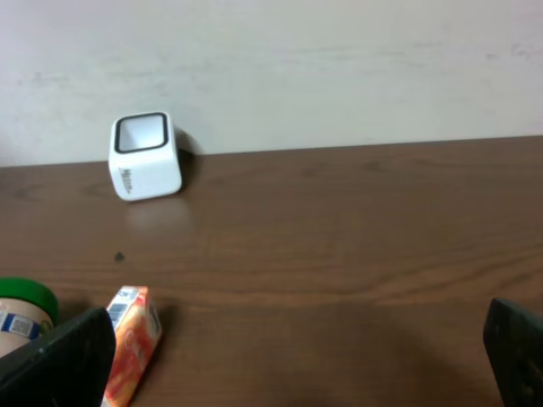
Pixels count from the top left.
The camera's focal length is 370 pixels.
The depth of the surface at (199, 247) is 401 mm.
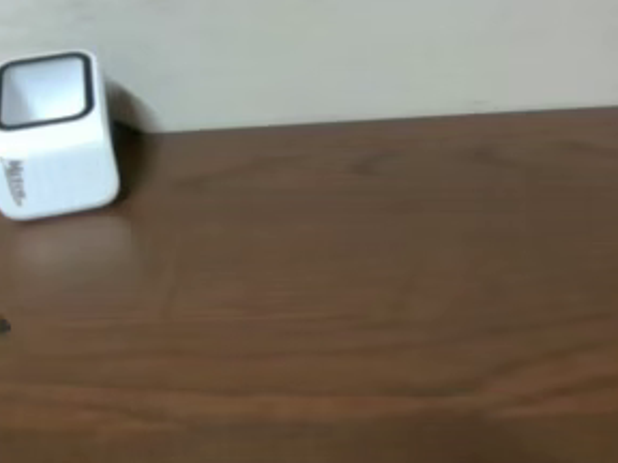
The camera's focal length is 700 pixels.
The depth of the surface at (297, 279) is 409 mm.
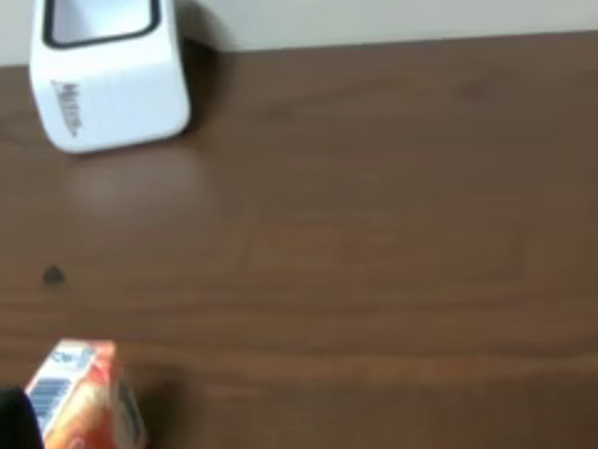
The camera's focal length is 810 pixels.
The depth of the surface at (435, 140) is 465 mm.
